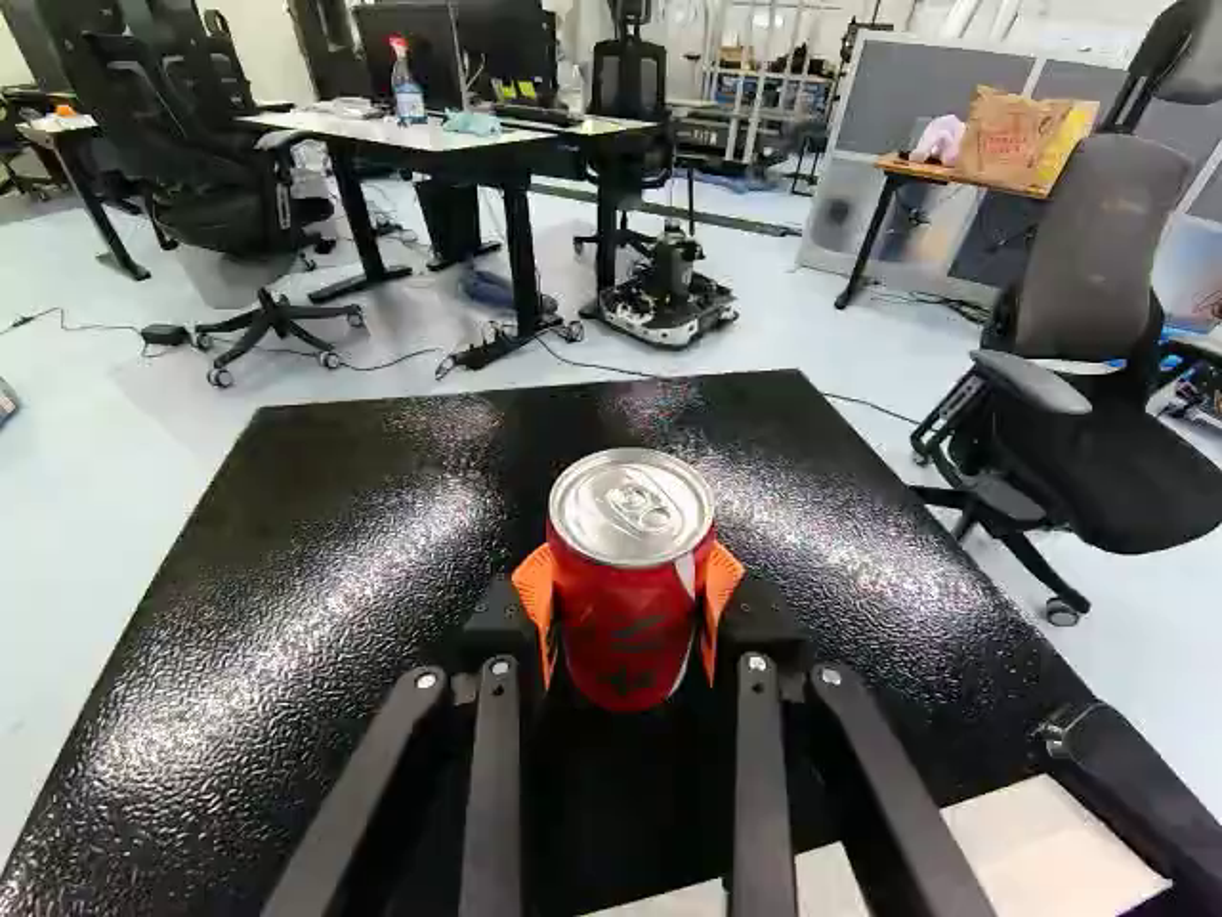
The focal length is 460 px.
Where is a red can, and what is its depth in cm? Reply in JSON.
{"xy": [631, 511], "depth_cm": 16.8}
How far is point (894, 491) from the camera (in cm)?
32.1
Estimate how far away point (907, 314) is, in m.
2.698
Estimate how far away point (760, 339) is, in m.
2.311
